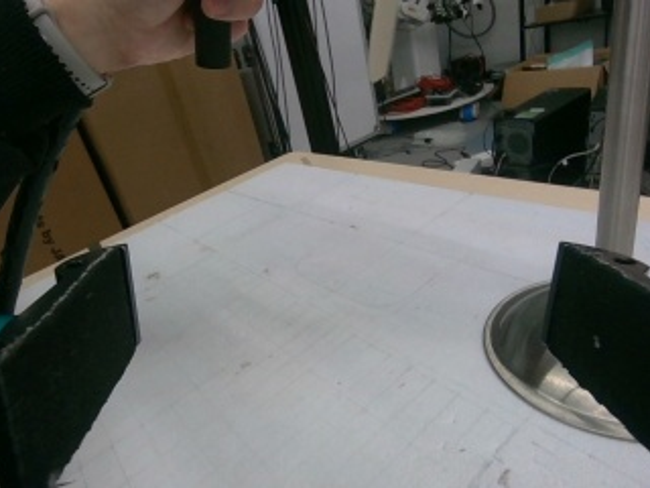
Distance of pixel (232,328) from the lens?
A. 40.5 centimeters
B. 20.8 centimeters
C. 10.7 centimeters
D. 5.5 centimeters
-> A
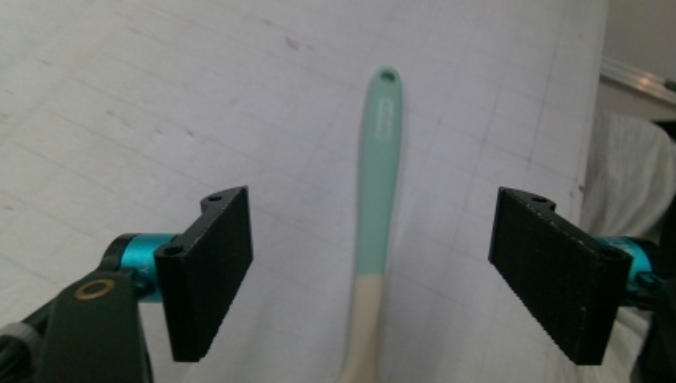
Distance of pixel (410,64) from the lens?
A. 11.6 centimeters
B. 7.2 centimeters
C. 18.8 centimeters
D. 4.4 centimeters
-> C
